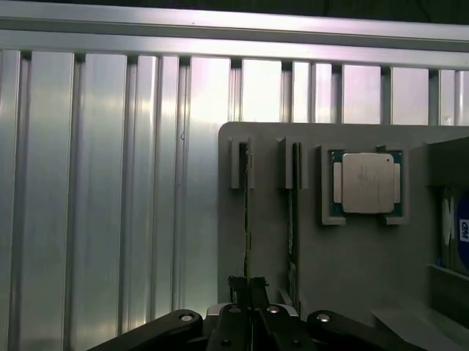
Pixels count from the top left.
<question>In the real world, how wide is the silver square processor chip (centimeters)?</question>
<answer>Approximately 3.7 cm</answer>
